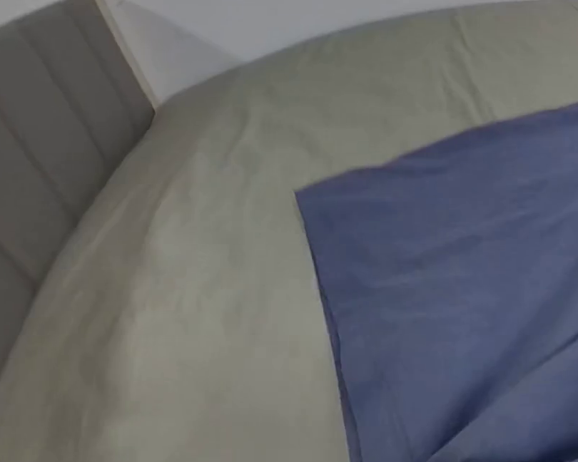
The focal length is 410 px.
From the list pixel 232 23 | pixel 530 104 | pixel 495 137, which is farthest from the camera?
pixel 232 23

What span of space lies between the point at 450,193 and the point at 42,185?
55.6cm

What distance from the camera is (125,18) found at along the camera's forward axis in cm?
90.2

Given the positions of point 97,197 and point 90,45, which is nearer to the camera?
point 97,197

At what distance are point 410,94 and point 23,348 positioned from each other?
525 millimetres

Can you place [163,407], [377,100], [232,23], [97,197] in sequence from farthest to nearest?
[232,23]
[97,197]
[377,100]
[163,407]

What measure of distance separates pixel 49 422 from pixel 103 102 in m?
0.65

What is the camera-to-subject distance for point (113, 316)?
0.34m

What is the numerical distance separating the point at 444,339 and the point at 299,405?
8.6cm

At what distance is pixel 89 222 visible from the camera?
56.3cm

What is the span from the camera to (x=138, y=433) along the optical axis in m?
0.23

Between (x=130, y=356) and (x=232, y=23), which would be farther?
(x=232, y=23)

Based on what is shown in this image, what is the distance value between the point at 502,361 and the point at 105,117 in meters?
0.80

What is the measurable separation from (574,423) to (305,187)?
28.9 cm

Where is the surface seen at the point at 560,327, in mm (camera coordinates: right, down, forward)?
(132, 42, 164)

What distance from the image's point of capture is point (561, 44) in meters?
0.49

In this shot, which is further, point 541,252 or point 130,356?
point 130,356

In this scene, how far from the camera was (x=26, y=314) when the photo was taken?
1.487ft

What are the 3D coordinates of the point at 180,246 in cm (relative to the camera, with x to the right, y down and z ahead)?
(-10.2, 1.1, 38.0)

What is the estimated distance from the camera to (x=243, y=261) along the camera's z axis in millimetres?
321

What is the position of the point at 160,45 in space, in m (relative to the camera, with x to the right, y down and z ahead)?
(-0.331, -0.470, 0.947)

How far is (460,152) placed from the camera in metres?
0.32

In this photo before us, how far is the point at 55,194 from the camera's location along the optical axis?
57.5cm
